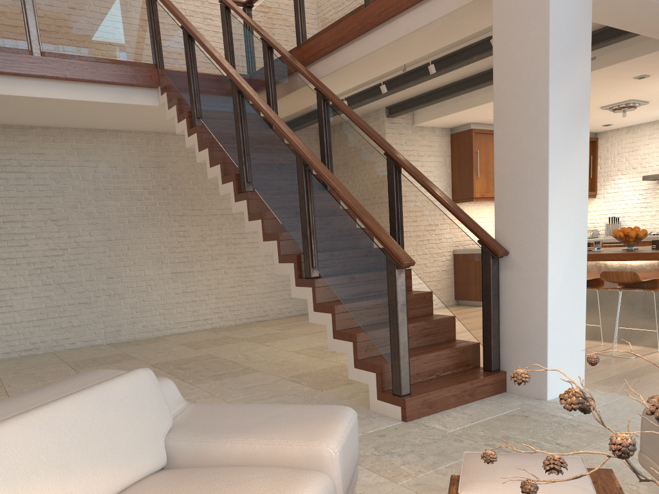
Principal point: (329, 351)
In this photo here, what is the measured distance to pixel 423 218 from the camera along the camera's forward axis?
15.0 ft

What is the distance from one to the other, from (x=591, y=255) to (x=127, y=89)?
5236 mm

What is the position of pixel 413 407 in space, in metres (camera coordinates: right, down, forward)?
(0.55, 0.37, 3.70)

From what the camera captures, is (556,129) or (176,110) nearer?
(556,129)

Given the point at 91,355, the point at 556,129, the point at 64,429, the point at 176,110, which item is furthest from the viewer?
the point at 91,355

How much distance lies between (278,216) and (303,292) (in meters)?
0.74

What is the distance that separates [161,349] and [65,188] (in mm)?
2491

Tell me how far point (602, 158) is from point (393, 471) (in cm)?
965

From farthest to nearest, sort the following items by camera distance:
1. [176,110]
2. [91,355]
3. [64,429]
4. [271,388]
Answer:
[91,355] > [176,110] > [271,388] > [64,429]

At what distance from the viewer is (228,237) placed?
8.65 metres

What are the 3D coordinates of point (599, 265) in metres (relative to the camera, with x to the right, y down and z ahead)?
(2.71, -0.87, 5.63)

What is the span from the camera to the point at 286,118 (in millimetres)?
6024

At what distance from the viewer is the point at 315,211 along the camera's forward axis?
4.24m

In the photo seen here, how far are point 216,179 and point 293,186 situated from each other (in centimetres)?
442

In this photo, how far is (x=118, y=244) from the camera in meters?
7.76

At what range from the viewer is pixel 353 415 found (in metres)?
2.29

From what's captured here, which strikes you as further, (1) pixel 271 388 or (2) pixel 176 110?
(2) pixel 176 110

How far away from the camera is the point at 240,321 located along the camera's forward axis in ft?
29.3

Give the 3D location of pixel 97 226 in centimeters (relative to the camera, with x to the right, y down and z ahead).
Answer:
(-313, -170, 758)

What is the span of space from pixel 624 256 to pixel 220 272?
5.65 meters

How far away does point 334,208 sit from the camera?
4.03m

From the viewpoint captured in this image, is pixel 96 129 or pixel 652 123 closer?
pixel 96 129

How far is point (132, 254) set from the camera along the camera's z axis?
7.88 meters
